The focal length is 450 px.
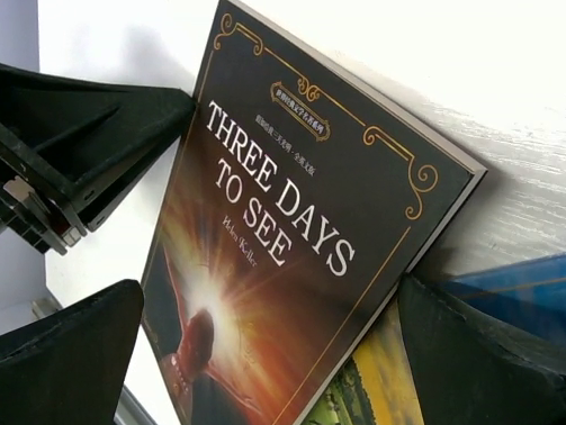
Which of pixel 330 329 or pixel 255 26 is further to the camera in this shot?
pixel 255 26

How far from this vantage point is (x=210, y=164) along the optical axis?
20.8 cm

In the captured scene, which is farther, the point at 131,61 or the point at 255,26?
the point at 131,61

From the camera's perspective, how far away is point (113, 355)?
0.401ft

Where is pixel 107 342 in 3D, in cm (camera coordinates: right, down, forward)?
(-4.7, 3.5, 11.8)

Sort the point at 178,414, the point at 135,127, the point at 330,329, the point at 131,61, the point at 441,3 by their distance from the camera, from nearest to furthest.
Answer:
the point at 441,3, the point at 330,329, the point at 135,127, the point at 178,414, the point at 131,61

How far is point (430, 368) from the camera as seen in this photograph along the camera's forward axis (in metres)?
0.115

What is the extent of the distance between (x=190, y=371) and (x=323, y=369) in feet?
0.337

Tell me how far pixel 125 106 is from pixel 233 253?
0.083 metres

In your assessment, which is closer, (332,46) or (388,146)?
(388,146)

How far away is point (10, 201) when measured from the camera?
15.9 cm

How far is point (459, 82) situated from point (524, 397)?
0.090m

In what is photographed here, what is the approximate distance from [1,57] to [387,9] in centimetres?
38.4

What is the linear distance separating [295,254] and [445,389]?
7.5 cm

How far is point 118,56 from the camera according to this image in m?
0.284

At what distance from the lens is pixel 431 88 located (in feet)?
0.442

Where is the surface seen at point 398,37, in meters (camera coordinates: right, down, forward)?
(0.036, -0.055, 0.141)

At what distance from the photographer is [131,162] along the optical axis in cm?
20.1

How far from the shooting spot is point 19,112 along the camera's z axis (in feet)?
0.607

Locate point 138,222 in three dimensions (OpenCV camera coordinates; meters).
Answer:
(-0.094, 0.006, 0.289)

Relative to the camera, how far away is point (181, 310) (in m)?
0.238

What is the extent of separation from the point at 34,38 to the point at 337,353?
41.0 centimetres

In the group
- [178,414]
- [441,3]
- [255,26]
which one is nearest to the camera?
[441,3]
